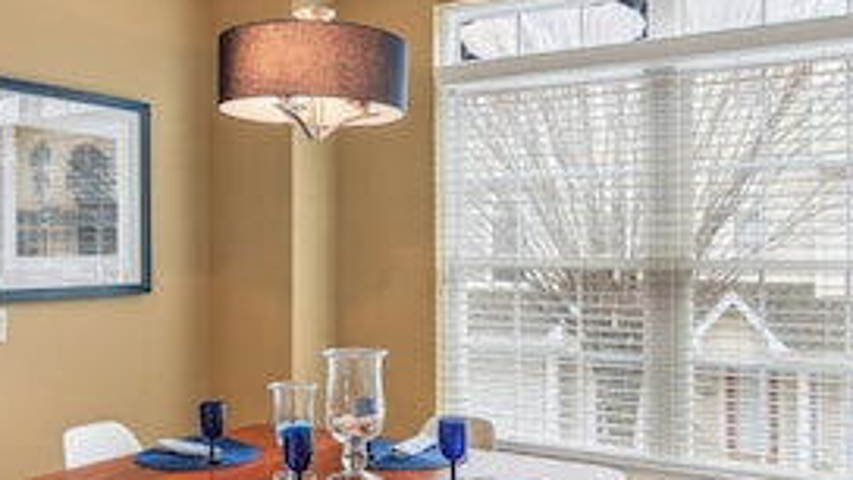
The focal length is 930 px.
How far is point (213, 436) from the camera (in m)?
2.568
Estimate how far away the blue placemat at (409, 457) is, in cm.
260.4
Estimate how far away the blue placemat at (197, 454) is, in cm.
260.7
